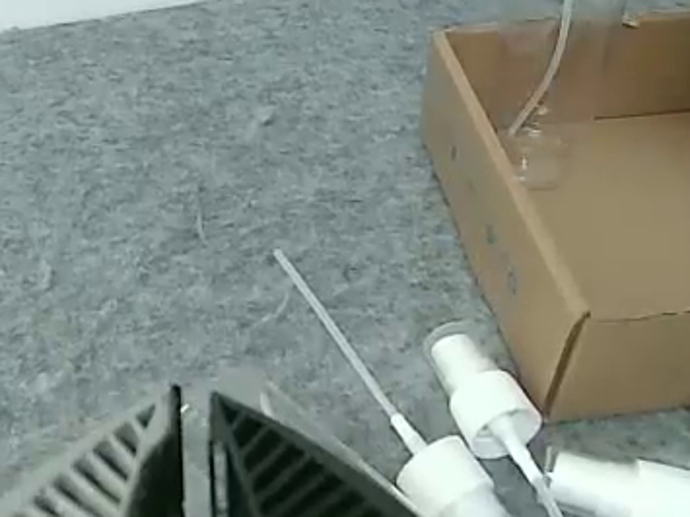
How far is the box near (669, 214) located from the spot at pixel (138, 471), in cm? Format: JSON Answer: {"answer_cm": 33.4}
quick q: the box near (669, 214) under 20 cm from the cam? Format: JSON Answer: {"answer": false}
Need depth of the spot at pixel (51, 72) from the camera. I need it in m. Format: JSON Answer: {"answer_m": 0.429}
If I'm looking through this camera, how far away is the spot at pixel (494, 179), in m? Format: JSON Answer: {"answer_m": 0.322}
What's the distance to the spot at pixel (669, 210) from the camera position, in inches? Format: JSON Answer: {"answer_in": 15.6}
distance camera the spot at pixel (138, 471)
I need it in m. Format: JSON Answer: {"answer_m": 0.108}
